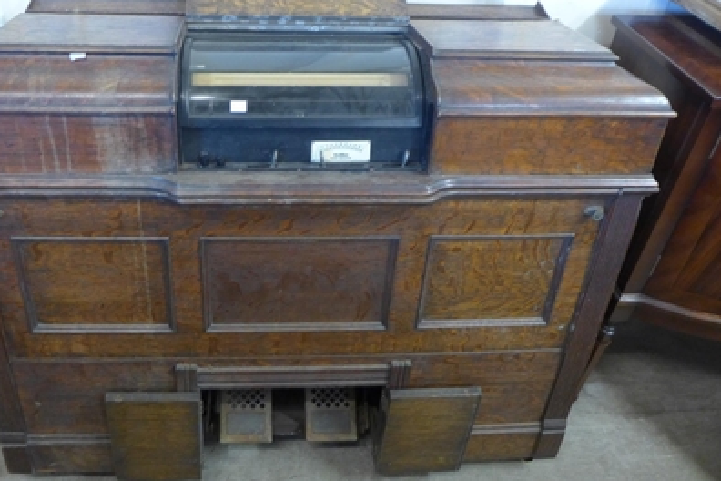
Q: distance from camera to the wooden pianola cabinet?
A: Approximately 117.3 cm
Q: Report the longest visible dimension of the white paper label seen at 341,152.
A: Approximately 8.1 cm
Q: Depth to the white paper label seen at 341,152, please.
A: Approximately 110.5 cm
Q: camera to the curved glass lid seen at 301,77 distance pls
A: Approximately 110.6 cm
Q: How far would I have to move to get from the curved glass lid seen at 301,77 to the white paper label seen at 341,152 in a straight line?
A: Approximately 11.8 cm
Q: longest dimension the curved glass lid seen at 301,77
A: Approximately 33.1 cm
